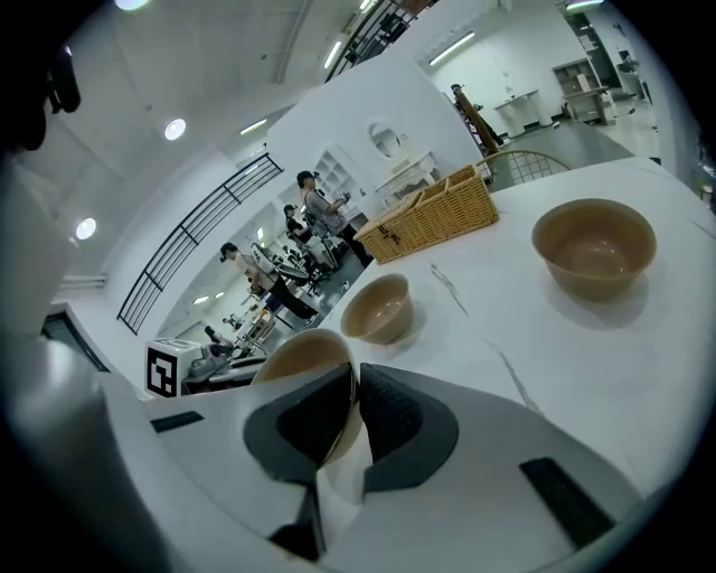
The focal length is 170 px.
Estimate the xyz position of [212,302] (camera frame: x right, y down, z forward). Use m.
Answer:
(-3.704, 0.572, 3.487)

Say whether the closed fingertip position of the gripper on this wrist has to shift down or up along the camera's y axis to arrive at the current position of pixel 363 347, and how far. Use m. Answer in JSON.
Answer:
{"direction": "down", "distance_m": 0.052}

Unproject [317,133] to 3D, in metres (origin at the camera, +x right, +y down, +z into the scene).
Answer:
(-0.715, -2.623, 2.398)

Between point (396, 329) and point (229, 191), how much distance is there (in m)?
4.962

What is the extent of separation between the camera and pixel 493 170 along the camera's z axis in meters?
1.760

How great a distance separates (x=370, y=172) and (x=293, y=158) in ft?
6.346

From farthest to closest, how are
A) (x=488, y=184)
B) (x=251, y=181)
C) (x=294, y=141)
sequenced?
(x=251, y=181), (x=294, y=141), (x=488, y=184)

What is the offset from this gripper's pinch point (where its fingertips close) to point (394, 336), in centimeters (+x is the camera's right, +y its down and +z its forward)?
(5.4, 1.8, 9.9)

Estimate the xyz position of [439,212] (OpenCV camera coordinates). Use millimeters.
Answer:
(151, -126, 280)

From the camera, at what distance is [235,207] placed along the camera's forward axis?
11.099ft

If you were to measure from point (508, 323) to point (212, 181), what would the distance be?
5.452 m

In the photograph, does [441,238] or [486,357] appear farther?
[441,238]

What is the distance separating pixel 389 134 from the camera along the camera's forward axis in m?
1.925

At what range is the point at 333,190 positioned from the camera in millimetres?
3262

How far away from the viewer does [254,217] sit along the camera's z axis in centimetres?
367.7

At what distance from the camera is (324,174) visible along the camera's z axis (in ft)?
9.957

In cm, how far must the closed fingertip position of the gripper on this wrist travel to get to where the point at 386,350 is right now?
12.4

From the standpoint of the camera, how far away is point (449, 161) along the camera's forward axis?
1785 millimetres

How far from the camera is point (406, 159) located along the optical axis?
6.666 feet

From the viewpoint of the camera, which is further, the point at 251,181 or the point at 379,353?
the point at 251,181

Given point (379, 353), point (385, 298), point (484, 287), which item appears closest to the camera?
point (484, 287)

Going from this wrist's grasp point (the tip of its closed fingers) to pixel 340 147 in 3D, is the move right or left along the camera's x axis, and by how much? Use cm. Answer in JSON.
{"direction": "left", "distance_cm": 27.6}

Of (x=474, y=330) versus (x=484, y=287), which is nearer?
(x=474, y=330)

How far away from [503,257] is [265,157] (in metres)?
5.416

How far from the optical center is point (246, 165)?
3.427m

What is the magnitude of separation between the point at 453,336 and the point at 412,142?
264.7cm

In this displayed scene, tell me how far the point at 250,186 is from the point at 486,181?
192.41 inches
